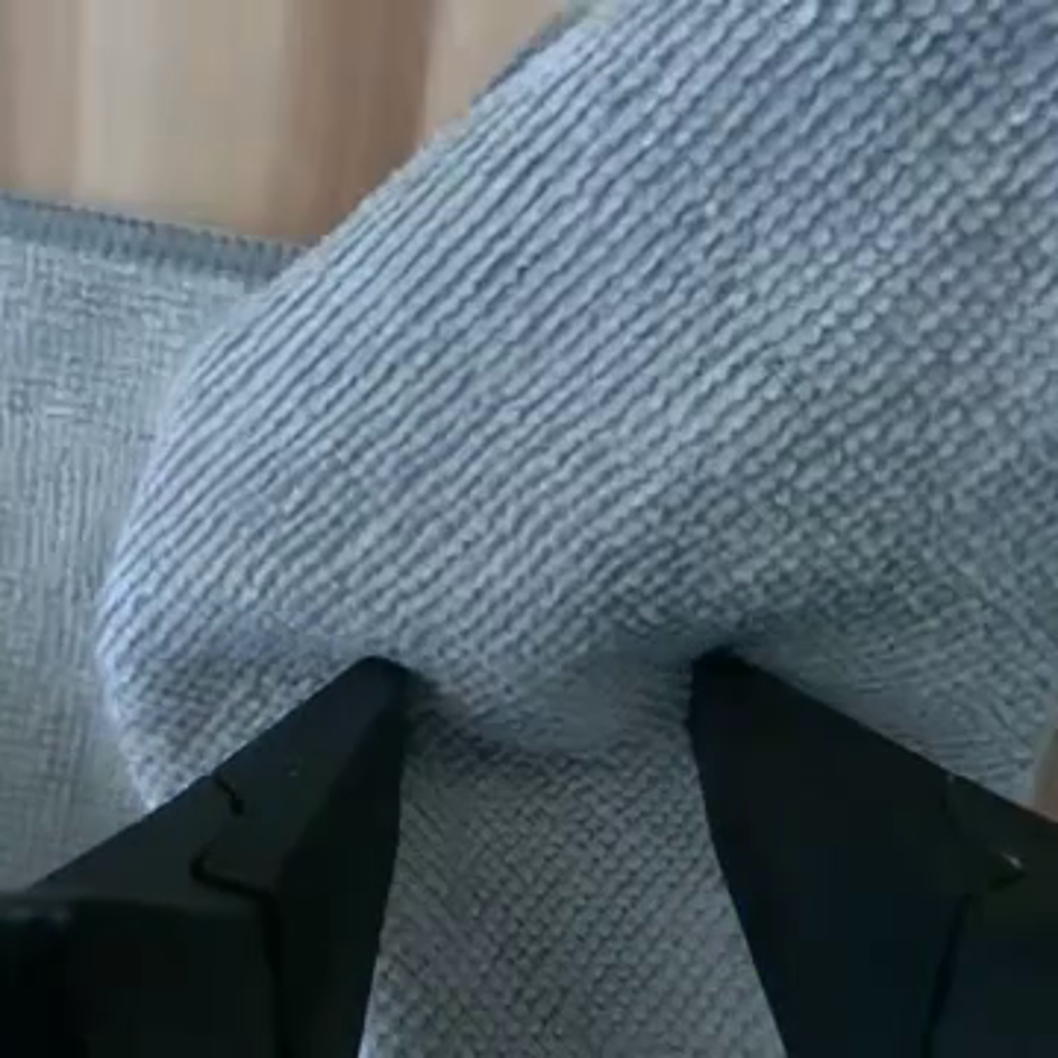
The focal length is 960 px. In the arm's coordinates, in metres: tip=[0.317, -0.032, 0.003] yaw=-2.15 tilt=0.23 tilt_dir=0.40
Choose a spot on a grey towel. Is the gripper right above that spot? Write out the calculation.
Grey towel: at (709, 442)
Where the gripper would land: (565, 704)
Gap right in the image ≈ 0.014 m
Gap up in the image ≈ 0.032 m
Image right, in the arm's axes = (cos(yaw), sin(yaw)) = (cos(-2.15), sin(-2.15)) = (-0.547, -0.837)
Image up, in the arm's axes = (-sin(yaw), cos(yaw)) = (0.837, -0.547)
Move = gap right × image right + gap up × image up = 0.014 × (-0.547, -0.837) + 0.032 × (0.837, -0.547) = (0.019, -0.029) m
Target = tip + move = (0.317, -0.032) + (0.019, -0.029) = (0.336, -0.061) m
Length of the move = √(0.019² + (-0.029)²) = 0.035 m
Lined up (within 0.02 m)? 0.035 ≥ 0.02, so no
